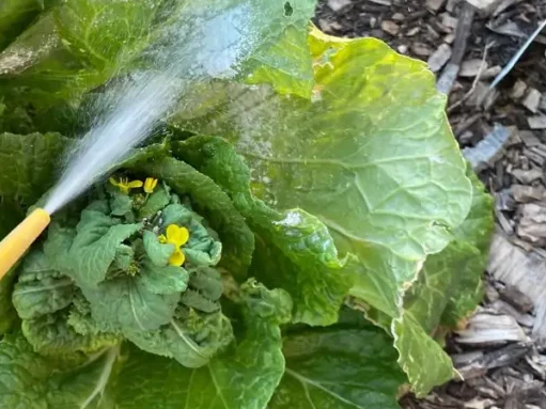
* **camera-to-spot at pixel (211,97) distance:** 56 centimetres
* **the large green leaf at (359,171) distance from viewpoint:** 56 centimetres
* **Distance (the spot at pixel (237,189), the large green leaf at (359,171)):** 6 centimetres
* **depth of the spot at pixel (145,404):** 57 centimetres
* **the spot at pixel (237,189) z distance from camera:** 53 centimetres
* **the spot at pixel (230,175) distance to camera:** 53 centimetres
